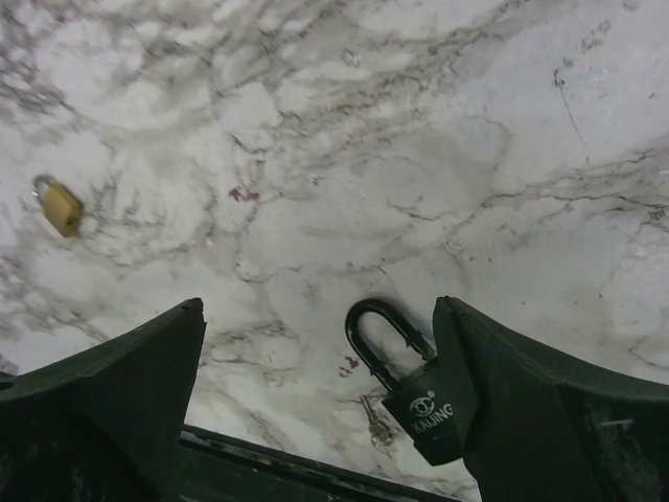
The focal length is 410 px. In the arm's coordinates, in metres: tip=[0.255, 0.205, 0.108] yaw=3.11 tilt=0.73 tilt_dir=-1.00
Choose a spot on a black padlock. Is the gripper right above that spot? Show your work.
Black padlock: at (416, 402)
Where the gripper would land: (404, 244)
Gap right in the picture ≈ 0.017 m
Gap up in the picture ≈ -0.084 m
Picture right, in the arm's axes = (cos(yaw), sin(yaw)) = (cos(3.11), sin(3.11)) = (-1.000, 0.032)
Picture up, in the arm's axes = (-sin(yaw), cos(yaw)) = (-0.032, -1.000)
Move = gap right × picture right + gap up × picture up = 0.017 × (-1.000, 0.032) + (-0.084) × (-0.032, -1.000) = (-0.014, 0.085) m
Goal = tip + move = (0.255, 0.205) + (-0.014, 0.085) = (0.241, 0.290) m
Distance to move = √((-0.014)² + 0.085²) = 0.086 m
Lined up (within 0.02 m)? 0.086 ≥ 0.02, so no
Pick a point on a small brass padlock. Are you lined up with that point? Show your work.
Small brass padlock: at (61, 206)
Where the gripper would land: (404, 244)
Gap right in the picture ≈ -0.298 m
Gap up in the picture ≈ 0.006 m
Picture right, in the arm's axes = (cos(yaw), sin(yaw)) = (cos(3.11), sin(3.11)) = (-1.000, 0.032)
Picture up, in the arm's axes = (-sin(yaw), cos(yaw)) = (-0.032, -1.000)
Move = gap right × picture right + gap up × picture up = -0.298 × (-1.000, 0.032) + 0.006 × (-0.032, -1.000) = (0.298, -0.016) m
Goal = tip + move = (0.255, 0.205) + (0.298, -0.016) = (0.553, 0.189) m
Distance to move = √(0.298² + (-0.016)²) = 0.298 m
Lined up (within 0.02 m)? 0.298 ≥ 0.02, so no
